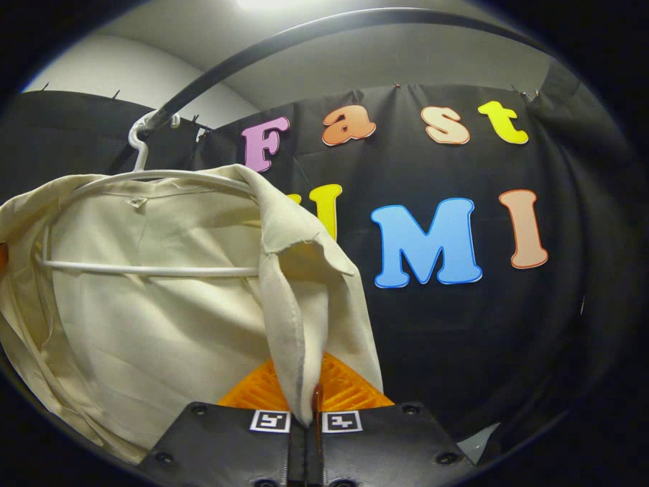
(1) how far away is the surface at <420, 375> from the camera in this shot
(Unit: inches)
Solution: Close to 23.9 in.
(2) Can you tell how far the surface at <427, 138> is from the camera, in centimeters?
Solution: The surface at <427, 138> sits about 70.9 cm away.
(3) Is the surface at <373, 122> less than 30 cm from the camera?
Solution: No
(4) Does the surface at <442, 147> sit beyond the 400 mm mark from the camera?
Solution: Yes
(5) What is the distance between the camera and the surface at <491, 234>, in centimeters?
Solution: That's 59.6 cm.
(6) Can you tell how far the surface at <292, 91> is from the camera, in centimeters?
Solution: Approximately 199.3 cm.
